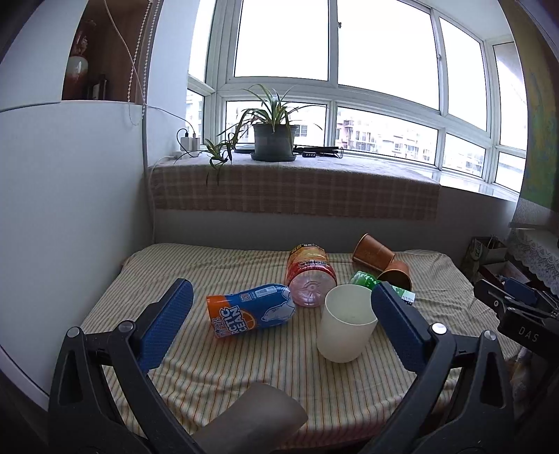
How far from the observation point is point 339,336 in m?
0.228

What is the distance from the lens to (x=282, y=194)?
59.1 centimetres

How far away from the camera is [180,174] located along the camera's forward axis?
56.6 centimetres

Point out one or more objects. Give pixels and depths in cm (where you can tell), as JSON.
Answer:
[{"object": "red-labelled bottle", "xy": [309, 274], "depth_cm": 33.6}, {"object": "cream cup", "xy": [345, 322]}, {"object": "potted plant", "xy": [273, 139], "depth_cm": 63.0}]

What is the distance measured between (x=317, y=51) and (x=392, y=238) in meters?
1.199

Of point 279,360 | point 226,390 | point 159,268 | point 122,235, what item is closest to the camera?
point 226,390

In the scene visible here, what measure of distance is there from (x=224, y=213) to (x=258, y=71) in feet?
3.376

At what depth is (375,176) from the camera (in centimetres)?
57.0

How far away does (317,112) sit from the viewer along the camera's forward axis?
1217mm

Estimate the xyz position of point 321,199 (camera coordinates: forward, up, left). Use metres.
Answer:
(0.596, 0.063, -0.118)

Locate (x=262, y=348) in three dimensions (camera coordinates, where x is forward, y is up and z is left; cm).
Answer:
(27.3, -18.2, 2.5)

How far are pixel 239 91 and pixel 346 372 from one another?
1.370m

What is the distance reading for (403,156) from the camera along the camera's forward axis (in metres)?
1.307

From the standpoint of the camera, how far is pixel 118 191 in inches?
17.69

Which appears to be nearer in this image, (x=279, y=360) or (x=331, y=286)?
(x=279, y=360)

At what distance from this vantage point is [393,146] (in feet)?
4.214

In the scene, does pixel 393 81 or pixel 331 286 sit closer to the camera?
pixel 331 286

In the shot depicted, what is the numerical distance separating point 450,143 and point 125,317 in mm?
2041
